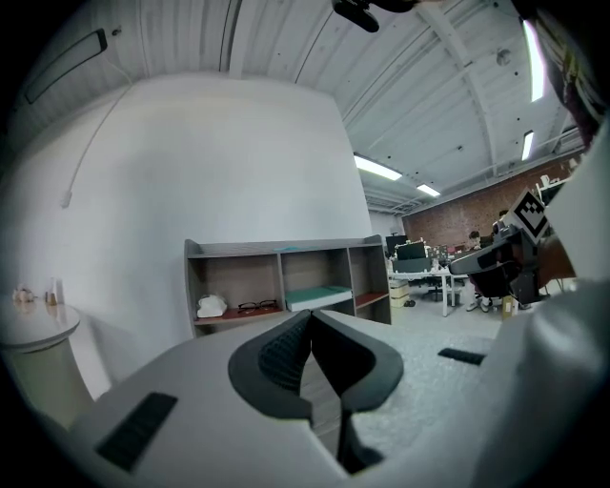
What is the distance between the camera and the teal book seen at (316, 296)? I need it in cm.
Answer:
Roughly 49.4 cm.
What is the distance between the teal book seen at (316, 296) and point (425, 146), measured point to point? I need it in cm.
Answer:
Roughly 300.3 cm.
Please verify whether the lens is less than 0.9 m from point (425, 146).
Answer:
Nope.
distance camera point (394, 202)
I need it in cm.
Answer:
Roughly 412.5 cm.
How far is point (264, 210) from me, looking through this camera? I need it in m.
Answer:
Roughly 0.635 m.
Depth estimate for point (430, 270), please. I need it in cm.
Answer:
Roughly 194.5 cm.
